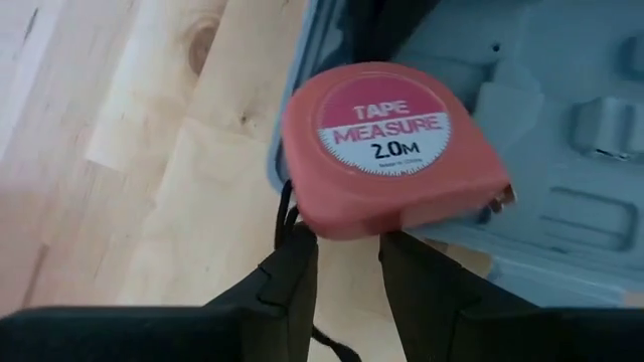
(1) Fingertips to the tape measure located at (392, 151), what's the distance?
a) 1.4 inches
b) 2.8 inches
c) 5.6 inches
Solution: a
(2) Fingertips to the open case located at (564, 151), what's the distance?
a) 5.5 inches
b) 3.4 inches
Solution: b
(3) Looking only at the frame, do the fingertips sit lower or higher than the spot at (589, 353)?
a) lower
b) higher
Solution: b
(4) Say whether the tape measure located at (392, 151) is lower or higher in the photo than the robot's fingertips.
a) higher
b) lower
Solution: a
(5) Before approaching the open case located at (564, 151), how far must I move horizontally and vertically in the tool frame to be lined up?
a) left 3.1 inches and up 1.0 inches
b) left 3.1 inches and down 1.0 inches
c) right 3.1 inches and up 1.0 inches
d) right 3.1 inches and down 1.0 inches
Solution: c
